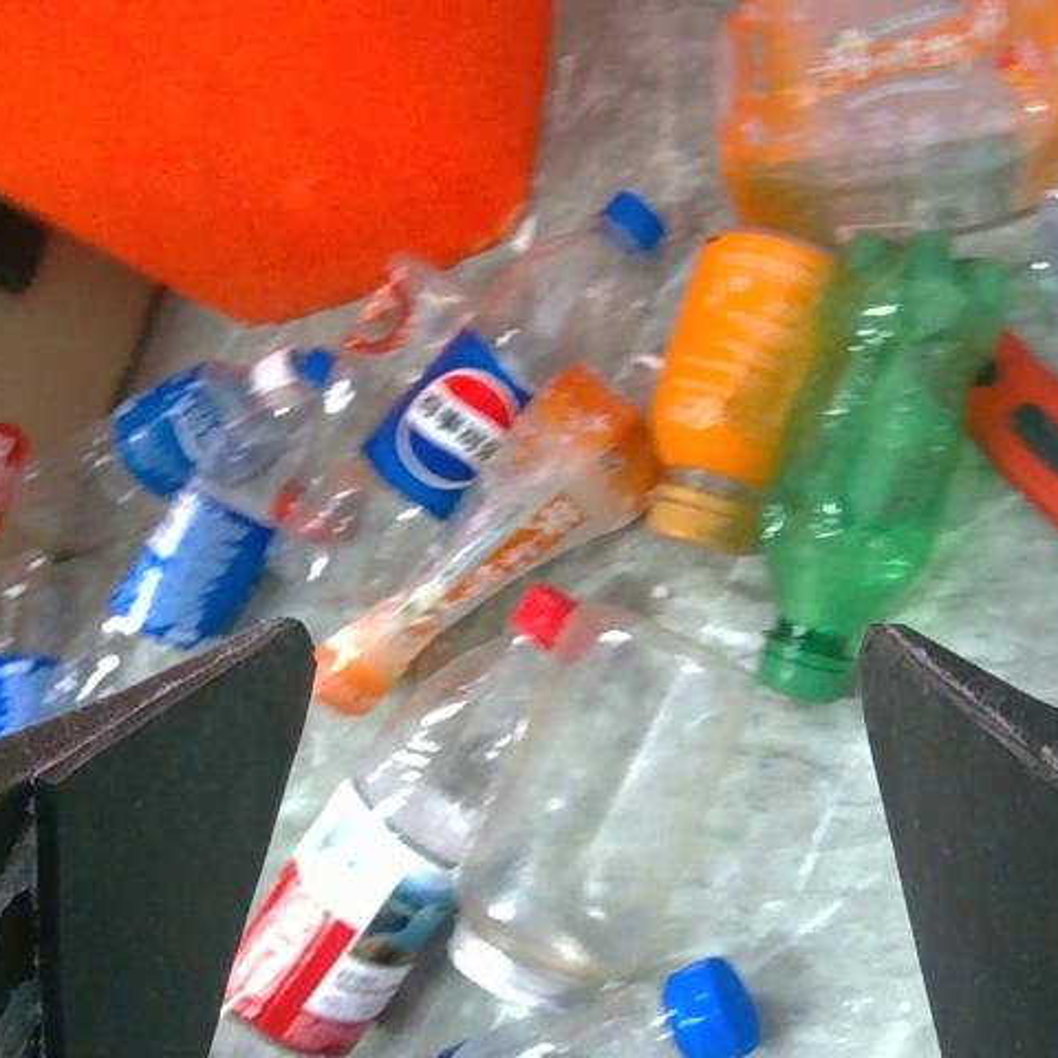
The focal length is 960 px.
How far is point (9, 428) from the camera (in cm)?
58.5
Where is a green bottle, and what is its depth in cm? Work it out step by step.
Position in the image: (911, 309)
Edges: (794, 697), (937, 234)
Apparent size = sqrt((937 - 794)^2 + (697 - 234)^2) = 485 px
Real size: about 16.0 cm
Depth = focal length * real size / apparent size = 960 * 16.0 / 485 = 31.7 cm
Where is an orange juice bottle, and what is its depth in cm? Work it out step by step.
Position in the image: (743, 342)
Edges: (683, 538), (777, 235)
Apparent size = sqrt((777 - 683)^2 + (538 - 235)^2) = 317 px
Real size: about 11.5 cm
Depth = focal length * real size / apparent size = 960 * 11.5 / 317 = 34.8 cm
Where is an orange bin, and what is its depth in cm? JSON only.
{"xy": [263, 142], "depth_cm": 44.4}
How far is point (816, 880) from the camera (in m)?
0.32
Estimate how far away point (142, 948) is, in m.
0.10
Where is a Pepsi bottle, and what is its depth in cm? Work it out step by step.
Position in the image: (360, 530)
Edges: (292, 584), (662, 218)
Apparent size = sqrt((662 - 292)^2 + (584 - 218)^2) = 520 px
Real size: about 23.7 cm
Depth = focal length * real size / apparent size = 960 * 23.7 / 520 = 43.8 cm
